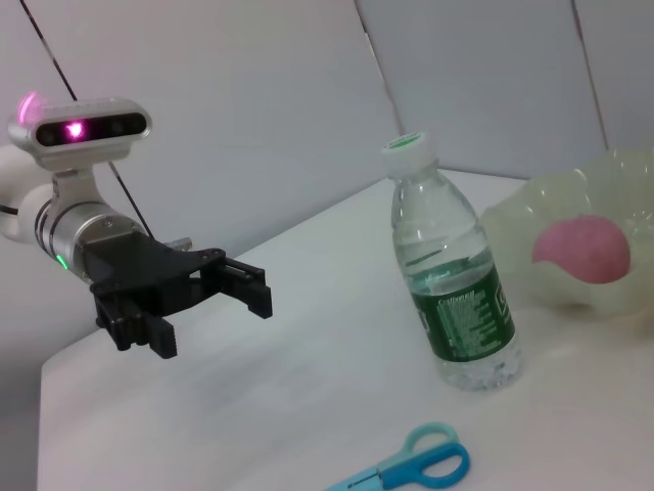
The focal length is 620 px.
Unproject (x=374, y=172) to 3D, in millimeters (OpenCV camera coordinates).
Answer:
(64, -117, 968)

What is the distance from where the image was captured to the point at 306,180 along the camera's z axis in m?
0.935

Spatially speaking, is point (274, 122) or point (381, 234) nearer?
point (381, 234)

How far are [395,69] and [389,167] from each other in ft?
1.799

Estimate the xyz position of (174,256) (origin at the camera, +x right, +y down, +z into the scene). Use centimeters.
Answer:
(-10.4, 0.6, 40.4)

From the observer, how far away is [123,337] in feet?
1.153

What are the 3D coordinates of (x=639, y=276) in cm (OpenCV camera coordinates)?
(19.3, 1.9, 39.5)

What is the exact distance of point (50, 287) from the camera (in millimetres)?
818

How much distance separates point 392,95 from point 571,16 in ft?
1.264

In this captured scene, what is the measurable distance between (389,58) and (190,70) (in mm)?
279

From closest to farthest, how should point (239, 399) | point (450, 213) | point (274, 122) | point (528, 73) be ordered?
point (450, 213) < point (239, 399) < point (528, 73) < point (274, 122)

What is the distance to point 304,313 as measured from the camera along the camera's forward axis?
0.645 metres

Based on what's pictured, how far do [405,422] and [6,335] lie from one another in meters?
0.599

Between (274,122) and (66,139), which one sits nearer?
(66,139)

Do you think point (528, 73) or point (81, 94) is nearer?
point (528, 73)

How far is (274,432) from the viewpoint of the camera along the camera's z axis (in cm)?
47.7

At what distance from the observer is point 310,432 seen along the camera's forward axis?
1.508 ft

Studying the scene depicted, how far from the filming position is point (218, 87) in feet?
2.806

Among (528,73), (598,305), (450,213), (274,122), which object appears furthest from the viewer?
(274,122)

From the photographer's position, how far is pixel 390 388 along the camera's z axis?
1.544 feet

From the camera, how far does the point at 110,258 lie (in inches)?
15.91

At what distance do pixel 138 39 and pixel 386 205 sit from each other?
0.389 metres

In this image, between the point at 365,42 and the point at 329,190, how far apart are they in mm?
223
